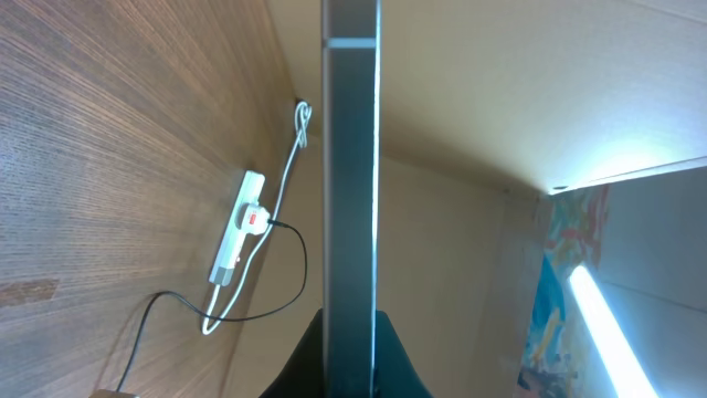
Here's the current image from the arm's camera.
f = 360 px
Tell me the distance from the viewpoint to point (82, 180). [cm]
About 26.0 centimeters
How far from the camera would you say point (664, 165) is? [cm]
About 68.8 centimeters
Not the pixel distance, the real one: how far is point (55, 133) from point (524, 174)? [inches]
About 36.0 inches
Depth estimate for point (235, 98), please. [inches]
About 19.2 inches
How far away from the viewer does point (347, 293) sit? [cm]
About 6.3 centimeters
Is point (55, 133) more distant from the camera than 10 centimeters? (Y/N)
Y
